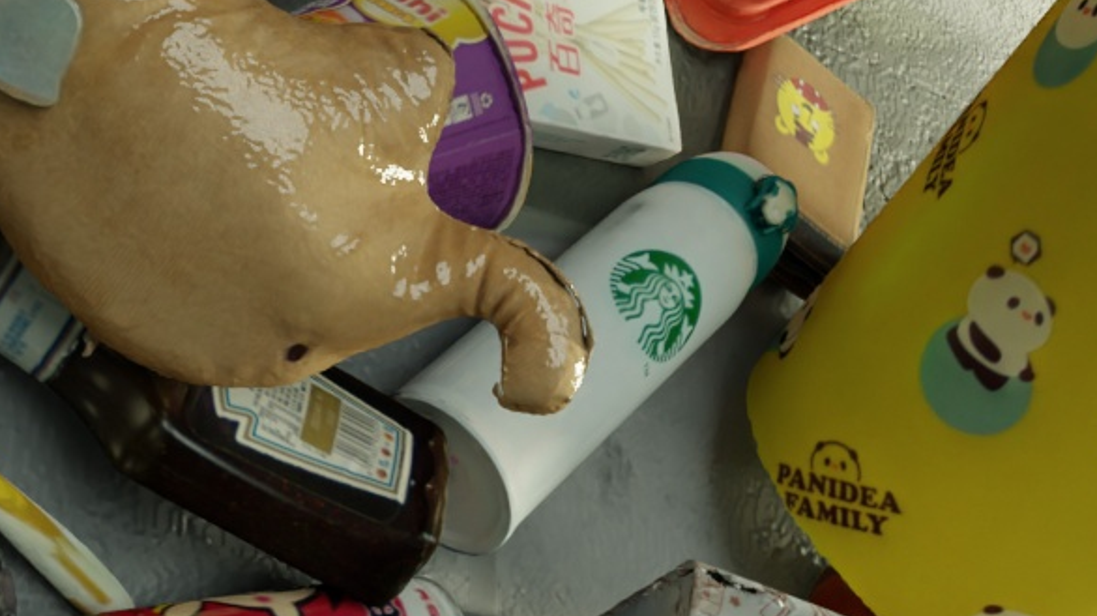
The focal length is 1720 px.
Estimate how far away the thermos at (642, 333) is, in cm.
68.2
